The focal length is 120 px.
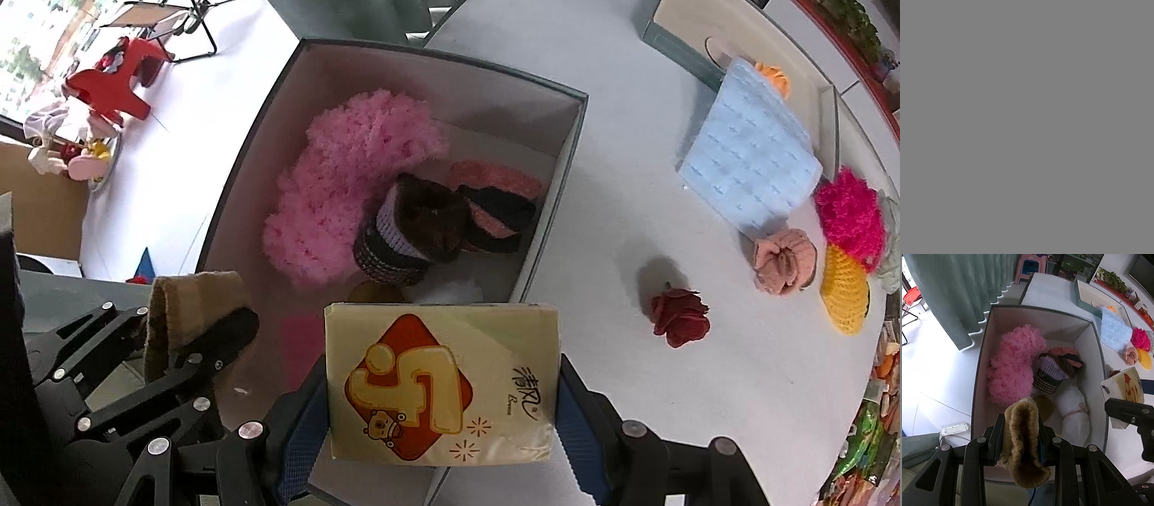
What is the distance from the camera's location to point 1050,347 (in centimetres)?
27.6

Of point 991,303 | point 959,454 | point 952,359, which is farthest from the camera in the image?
point 991,303

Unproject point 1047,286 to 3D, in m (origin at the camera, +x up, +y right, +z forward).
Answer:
(0.374, 0.083, 0.364)

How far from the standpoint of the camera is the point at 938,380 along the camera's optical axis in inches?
29.34

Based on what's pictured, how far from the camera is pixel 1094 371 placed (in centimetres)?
20.0

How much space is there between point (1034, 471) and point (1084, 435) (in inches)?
5.66

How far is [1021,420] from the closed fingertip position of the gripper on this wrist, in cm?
5.8

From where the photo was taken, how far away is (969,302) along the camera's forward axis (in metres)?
0.571

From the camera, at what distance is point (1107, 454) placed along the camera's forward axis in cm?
22.8

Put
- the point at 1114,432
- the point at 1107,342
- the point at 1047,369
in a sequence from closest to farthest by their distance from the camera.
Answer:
the point at 1047,369 → the point at 1114,432 → the point at 1107,342

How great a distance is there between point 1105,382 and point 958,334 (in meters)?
0.821

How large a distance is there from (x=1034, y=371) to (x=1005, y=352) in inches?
2.49

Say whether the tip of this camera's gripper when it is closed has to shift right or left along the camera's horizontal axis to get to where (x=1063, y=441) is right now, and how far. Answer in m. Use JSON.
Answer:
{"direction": "right", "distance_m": 0.035}

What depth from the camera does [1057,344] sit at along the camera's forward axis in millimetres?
281

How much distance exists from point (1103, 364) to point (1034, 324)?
0.155 m

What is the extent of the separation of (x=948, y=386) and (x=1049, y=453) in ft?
2.987

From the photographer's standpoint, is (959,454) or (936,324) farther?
(936,324)

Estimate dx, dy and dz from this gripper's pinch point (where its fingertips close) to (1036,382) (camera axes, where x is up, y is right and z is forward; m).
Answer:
(0.038, 0.024, 0.077)

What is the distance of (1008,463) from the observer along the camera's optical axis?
0.229ft

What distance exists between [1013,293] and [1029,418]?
4.683 ft

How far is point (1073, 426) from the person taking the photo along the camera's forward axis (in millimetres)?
179

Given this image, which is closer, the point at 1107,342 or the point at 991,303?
the point at 1107,342

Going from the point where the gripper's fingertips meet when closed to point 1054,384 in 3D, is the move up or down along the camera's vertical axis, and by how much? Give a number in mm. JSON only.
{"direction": "up", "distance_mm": 35}

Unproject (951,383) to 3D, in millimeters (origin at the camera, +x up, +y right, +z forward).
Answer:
(-22, -565, 754)

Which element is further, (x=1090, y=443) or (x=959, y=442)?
(x=959, y=442)

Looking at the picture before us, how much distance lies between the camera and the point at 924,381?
72.2 centimetres

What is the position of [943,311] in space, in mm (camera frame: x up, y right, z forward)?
(365, -428, 427)
